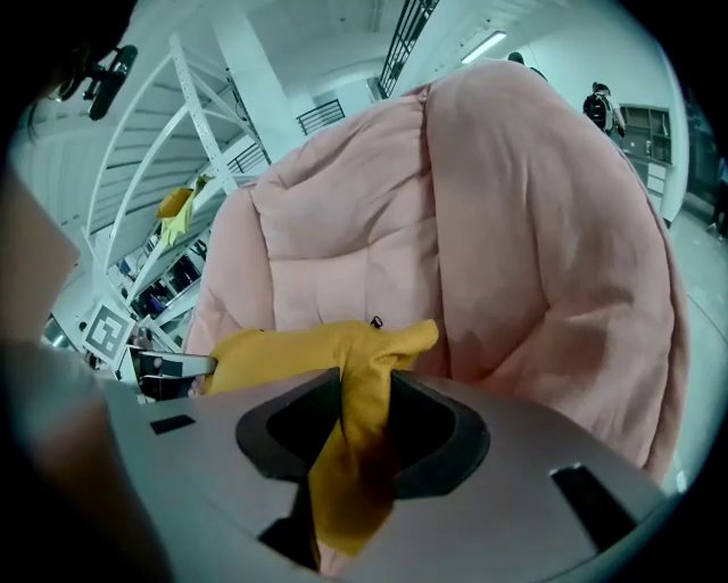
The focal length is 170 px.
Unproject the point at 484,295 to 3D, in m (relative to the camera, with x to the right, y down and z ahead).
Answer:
(0.100, 0.006, 0.127)

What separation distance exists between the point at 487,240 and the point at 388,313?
0.142m

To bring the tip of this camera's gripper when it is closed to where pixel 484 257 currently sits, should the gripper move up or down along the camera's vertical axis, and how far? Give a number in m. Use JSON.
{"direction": "up", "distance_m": 0.078}

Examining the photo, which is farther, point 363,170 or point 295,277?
point 295,277

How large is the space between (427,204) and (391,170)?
0.062 meters

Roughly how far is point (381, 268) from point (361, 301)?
61 millimetres

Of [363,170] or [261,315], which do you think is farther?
[261,315]

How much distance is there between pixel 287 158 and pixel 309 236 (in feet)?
0.494

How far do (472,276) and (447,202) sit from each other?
0.085 meters

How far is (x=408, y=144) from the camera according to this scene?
178 mm

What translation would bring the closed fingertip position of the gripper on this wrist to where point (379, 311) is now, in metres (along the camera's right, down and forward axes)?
(0.027, -0.021, 0.125)

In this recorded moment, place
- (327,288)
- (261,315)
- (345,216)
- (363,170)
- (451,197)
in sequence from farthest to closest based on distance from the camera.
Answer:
(261,315)
(327,288)
(345,216)
(363,170)
(451,197)

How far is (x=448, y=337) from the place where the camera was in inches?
7.02

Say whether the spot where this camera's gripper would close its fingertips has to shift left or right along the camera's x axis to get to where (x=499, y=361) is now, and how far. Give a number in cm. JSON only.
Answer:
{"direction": "right", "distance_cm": 12.1}

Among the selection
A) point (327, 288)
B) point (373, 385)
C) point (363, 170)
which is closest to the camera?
point (373, 385)

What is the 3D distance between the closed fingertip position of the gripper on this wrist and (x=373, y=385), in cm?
2.2

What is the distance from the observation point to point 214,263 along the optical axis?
0.301 m

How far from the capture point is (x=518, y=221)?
0.089m

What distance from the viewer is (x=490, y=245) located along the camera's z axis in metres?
0.115

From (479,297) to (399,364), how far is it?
0.092 metres

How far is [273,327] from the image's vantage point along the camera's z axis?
1.128 ft

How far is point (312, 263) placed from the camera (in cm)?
30.4

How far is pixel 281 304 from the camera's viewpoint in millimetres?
328

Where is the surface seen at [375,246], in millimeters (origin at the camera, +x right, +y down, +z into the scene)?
(16, -59, 238)

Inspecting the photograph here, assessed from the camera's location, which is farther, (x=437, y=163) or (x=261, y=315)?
(x=261, y=315)

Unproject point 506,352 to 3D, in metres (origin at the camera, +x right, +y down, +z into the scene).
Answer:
(0.114, 0.052, 0.110)

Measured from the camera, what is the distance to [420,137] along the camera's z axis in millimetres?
175
